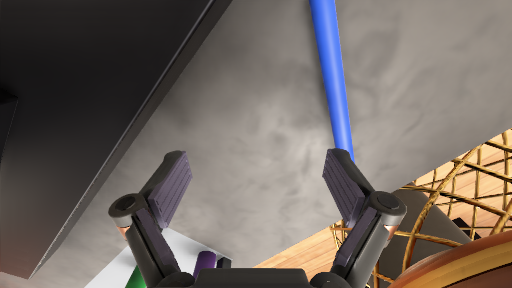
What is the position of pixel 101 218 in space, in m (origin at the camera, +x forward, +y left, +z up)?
(0.229, 0.187, -0.090)

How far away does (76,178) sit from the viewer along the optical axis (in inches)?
5.59

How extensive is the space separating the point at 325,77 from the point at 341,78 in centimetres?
1.0

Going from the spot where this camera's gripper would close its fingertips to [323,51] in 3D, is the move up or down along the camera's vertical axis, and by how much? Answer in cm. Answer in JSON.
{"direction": "up", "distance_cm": 7.3}

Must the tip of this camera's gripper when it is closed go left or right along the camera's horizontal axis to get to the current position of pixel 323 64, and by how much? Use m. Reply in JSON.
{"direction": "right", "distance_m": 0.045}

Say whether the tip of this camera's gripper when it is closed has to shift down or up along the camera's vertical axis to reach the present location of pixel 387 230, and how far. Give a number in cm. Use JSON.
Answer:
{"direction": "down", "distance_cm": 2.5}

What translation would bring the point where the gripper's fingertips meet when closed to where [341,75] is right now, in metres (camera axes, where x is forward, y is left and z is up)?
(-0.008, -0.058, 0.060)

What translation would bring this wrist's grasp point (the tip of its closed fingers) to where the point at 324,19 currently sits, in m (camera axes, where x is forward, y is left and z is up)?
(-0.025, -0.040, 0.087)

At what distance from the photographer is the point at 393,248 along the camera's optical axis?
0.442m

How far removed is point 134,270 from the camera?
27.1 centimetres

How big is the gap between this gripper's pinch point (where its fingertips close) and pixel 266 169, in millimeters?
53

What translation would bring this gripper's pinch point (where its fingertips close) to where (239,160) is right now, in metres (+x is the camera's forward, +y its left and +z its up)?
(0.046, 0.016, -0.002)

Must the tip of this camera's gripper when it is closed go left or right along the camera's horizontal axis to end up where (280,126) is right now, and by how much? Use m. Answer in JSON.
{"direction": "right", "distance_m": 0.021}

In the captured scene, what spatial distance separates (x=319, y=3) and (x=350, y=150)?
0.356 ft

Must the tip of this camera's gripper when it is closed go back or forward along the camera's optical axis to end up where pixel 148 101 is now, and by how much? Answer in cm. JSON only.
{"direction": "back", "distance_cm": 2.4}

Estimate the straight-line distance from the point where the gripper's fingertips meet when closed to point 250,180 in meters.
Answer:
0.064

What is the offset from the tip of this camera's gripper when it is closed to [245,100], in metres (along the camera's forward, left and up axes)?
(0.015, 0.009, 0.048)

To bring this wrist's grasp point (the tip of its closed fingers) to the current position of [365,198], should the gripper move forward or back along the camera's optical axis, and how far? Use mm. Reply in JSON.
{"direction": "back", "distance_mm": 39}

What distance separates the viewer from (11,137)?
12.4cm
